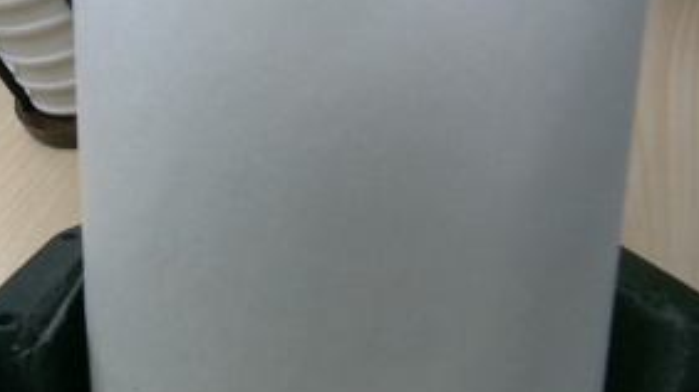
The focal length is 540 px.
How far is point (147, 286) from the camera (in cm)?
6.0
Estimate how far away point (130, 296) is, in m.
0.062
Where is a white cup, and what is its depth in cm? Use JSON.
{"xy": [348, 209], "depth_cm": 5.3}
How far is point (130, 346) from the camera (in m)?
0.063
